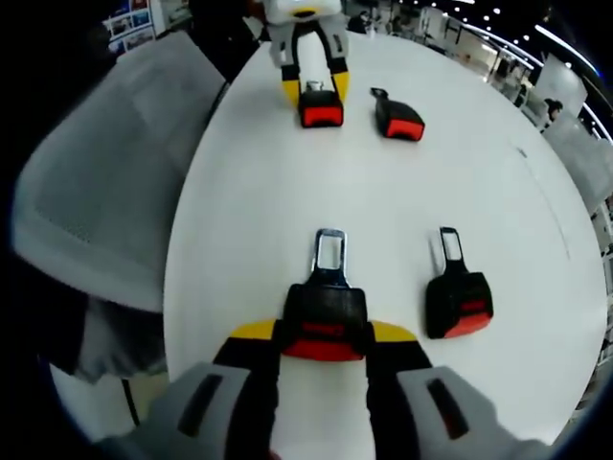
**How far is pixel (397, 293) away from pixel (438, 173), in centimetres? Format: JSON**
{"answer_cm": 14.5}

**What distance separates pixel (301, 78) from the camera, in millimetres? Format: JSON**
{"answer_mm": 300}

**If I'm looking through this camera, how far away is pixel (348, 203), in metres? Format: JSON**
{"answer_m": 0.170}

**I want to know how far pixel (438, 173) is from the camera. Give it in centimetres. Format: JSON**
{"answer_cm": 18.8}

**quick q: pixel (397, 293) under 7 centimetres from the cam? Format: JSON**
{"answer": false}

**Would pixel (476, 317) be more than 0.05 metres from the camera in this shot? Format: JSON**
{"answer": true}

